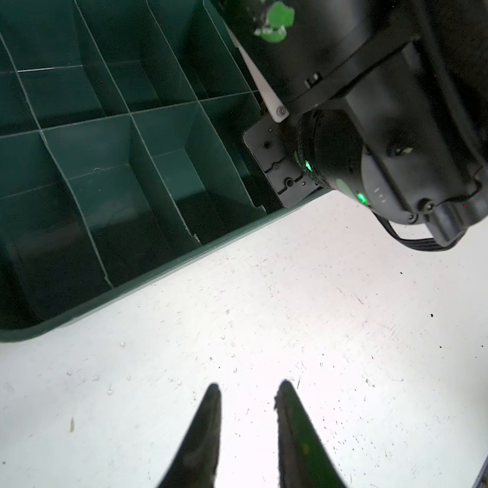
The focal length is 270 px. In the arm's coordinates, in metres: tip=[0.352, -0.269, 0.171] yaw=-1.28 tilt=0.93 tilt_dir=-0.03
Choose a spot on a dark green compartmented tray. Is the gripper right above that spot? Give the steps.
Dark green compartmented tray: at (51, 151)
Where the gripper would land: (173, 376)
Gap right in the image ≈ -0.109 m
Gap up in the image ≈ 0.142 m
Image right, in the arm's axes = (cos(yaw), sin(yaw)) = (cos(-1.28), sin(-1.28)) = (0.287, -0.958)
Image up, in the arm's axes = (-sin(yaw), cos(yaw)) = (0.958, 0.287)
Move = gap right × image right + gap up × image up = -0.109 × (0.287, -0.958) + 0.142 × (0.958, 0.287) = (0.105, 0.145) m
Goal = tip + move = (0.352, -0.269) + (0.105, 0.145) = (0.457, -0.124) m
Length of the move = √(0.105² + 0.145²) = 0.179 m
Lined up (within 0.02 m)? 0.179 ≥ 0.02, so no
